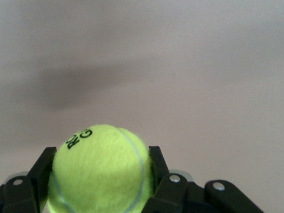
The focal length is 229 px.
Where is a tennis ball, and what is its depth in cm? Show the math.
Position in the image: (99, 166)
Endpoints: (52, 168), (151, 168)
Size in the image = 151 − 52 = 99 px
True size ≈ 5.4 cm
Depth = focal length × true size ÷ size in the image = 229 × 5.4 ÷ 99 = 12.5 cm
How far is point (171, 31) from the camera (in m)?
0.299
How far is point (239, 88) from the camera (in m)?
0.333
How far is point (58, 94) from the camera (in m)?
0.345
